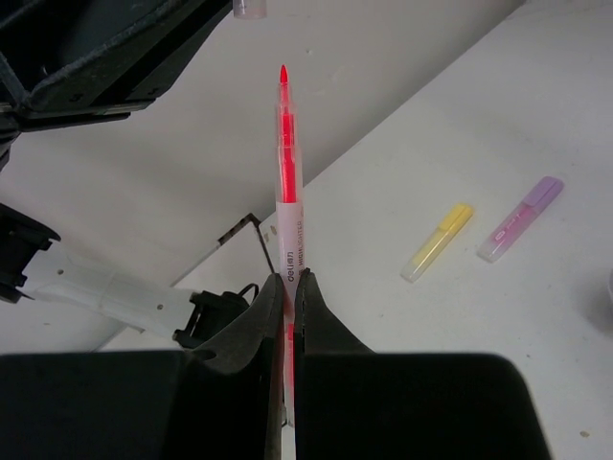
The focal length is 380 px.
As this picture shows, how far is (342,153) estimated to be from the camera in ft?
2.451

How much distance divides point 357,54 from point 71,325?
799mm

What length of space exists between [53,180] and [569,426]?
0.743 m

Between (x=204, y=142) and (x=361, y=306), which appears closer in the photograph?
(x=361, y=306)

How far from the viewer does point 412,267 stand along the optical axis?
1.528 feet

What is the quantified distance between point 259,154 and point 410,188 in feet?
0.956

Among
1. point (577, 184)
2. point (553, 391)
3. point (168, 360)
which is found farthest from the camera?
point (577, 184)

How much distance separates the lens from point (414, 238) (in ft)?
1.644

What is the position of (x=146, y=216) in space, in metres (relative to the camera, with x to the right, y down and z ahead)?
(-0.303, -0.031, 0.704)

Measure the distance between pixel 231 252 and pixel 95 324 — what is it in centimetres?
36.9

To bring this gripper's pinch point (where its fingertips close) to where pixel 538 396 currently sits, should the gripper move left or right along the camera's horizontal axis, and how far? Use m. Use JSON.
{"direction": "right", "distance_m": 0.207}

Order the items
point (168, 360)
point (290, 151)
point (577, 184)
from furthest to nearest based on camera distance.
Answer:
point (577, 184) > point (290, 151) > point (168, 360)

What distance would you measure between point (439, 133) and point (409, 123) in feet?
0.234

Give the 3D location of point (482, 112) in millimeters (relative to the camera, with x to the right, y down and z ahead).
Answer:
(256, -176, 552)

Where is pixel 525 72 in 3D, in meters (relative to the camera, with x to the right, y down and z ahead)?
(0.317, -0.234, 0.546)

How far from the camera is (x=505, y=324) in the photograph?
1.233 ft

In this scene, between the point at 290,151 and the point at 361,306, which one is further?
the point at 361,306

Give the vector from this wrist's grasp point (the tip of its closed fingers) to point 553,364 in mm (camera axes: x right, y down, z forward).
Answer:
(224, 99, 185)

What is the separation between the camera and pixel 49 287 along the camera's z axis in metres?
0.416

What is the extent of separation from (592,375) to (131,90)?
391 mm

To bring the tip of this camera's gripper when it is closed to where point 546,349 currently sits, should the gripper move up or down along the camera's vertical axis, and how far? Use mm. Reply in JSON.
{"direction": "down", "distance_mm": 88}

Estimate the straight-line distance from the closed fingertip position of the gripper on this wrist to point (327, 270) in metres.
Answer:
0.417

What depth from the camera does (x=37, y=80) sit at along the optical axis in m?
0.121

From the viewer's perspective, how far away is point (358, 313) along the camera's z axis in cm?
48.8

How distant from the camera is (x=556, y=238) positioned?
1.286 feet

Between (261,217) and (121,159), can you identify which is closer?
(121,159)

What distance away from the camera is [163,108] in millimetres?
603
